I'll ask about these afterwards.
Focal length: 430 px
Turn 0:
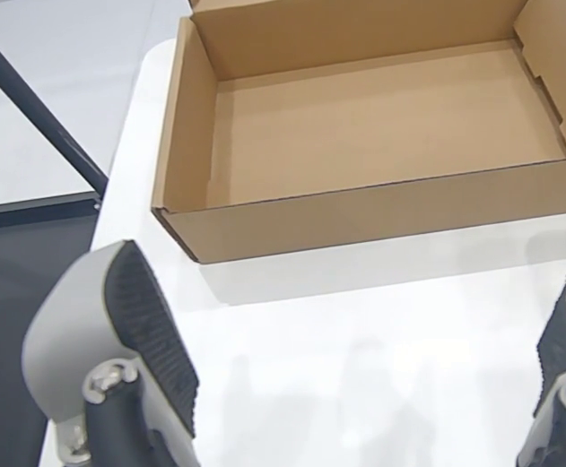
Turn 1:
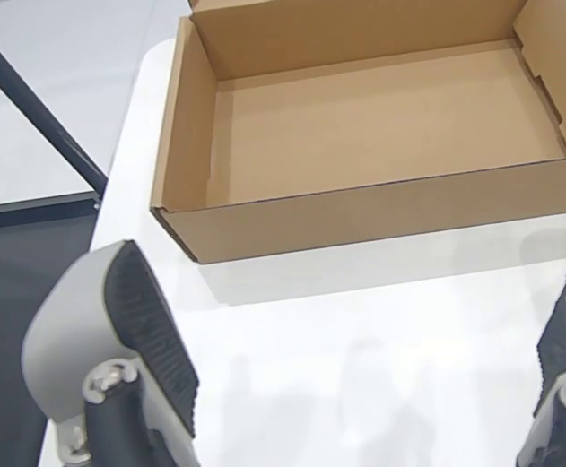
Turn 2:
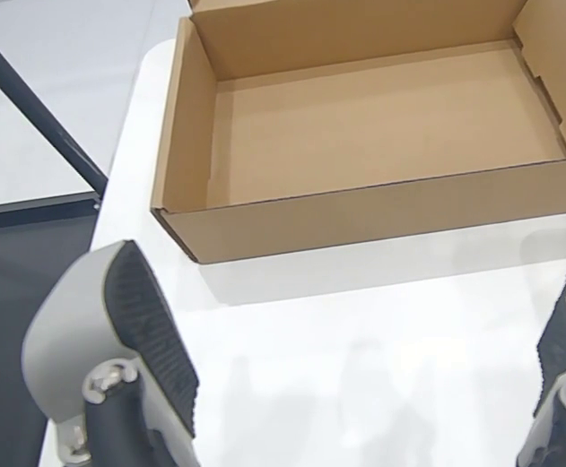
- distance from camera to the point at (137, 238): 34.3 cm
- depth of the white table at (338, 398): 25.2 cm
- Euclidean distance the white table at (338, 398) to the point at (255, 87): 28.8 cm
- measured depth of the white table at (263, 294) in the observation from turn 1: 29.9 cm
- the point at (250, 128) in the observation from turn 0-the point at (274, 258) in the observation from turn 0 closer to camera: the point at (274, 258) in the observation from turn 0
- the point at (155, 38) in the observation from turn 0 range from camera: 142.6 cm
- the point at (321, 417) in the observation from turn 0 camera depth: 24.9 cm
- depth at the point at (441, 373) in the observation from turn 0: 24.7 cm
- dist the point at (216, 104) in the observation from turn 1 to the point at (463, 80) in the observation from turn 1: 22.2 cm
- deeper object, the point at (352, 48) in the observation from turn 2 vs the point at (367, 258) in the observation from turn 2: the point at (352, 48) in the observation from turn 2
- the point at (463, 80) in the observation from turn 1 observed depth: 37.3 cm
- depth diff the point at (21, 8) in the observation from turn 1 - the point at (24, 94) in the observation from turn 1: 123.7 cm
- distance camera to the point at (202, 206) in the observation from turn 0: 32.9 cm
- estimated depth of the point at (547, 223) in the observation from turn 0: 28.7 cm
